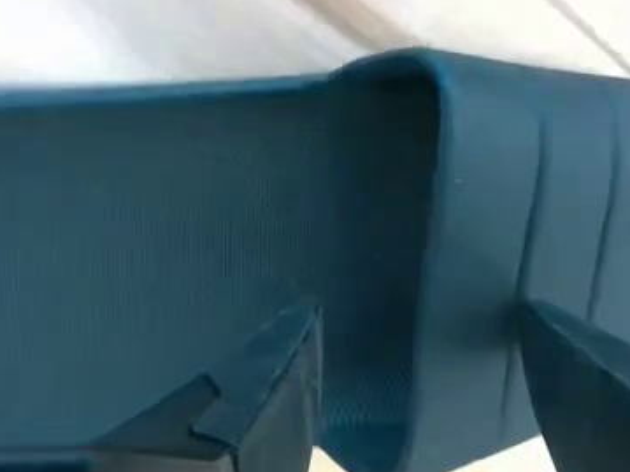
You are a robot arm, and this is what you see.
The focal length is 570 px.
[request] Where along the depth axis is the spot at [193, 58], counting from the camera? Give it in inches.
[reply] Depth: 6 inches.
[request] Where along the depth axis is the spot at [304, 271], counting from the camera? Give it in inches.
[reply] Depth: 6 inches.
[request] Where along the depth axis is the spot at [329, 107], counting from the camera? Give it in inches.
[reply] Depth: 6 inches.
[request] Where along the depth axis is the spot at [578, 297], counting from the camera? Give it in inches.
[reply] Depth: 4 inches.
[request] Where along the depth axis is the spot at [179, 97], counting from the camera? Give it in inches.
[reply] Depth: 5 inches.
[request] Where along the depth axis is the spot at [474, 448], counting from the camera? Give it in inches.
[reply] Depth: 4 inches.
